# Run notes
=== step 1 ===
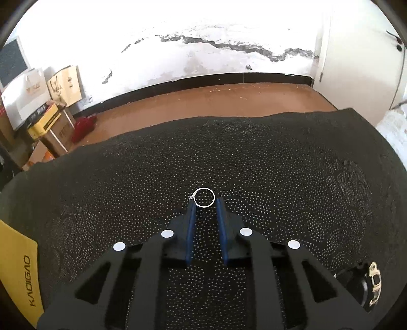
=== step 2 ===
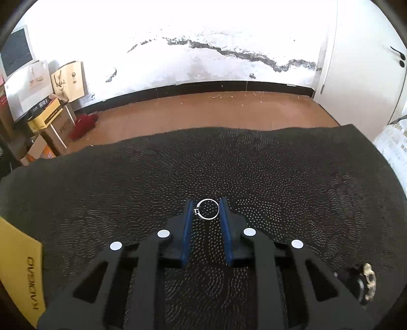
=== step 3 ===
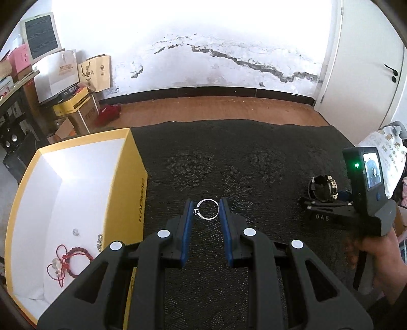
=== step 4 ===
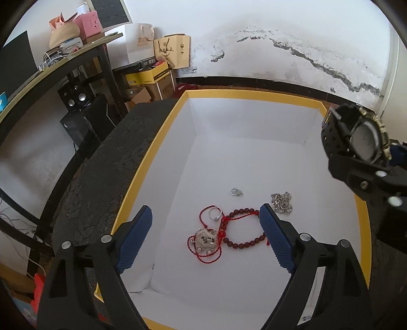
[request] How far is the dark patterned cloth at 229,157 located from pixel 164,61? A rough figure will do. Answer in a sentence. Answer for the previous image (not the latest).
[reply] A string stretched from the dark patterned cloth at 229,157 to pixel 164,61 would measure 131 cm.
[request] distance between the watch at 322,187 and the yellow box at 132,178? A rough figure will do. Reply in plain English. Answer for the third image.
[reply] Straight-line distance, the watch at 322,187 to the yellow box at 132,178: 33 cm.
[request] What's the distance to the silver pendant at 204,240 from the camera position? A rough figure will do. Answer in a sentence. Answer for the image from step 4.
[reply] Measured from the camera, the silver pendant at 204,240 is 19 cm away.
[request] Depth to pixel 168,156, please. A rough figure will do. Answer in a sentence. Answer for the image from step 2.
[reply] Pixel 168,156 sits 19 cm from the camera.
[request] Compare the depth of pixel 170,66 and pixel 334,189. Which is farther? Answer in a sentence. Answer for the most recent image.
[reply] Of pixel 170,66 and pixel 334,189, the one farther from the camera is pixel 170,66.
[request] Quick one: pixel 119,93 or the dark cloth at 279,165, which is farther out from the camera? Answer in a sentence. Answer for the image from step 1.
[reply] Of the dark cloth at 279,165 and pixel 119,93, the more distant from the viewpoint is pixel 119,93.
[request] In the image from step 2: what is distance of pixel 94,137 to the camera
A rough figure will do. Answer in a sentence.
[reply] The image puts pixel 94,137 at a depth of 96 cm.
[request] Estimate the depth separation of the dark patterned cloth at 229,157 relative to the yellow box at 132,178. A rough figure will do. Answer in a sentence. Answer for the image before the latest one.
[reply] The dark patterned cloth at 229,157 is more remote from the camera than the yellow box at 132,178 by 12 cm.
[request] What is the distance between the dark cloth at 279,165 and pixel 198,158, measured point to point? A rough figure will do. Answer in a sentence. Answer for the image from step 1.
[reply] The direct distance between the dark cloth at 279,165 and pixel 198,158 works out to 9 cm.
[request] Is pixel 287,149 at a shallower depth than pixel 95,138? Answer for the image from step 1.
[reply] Yes.
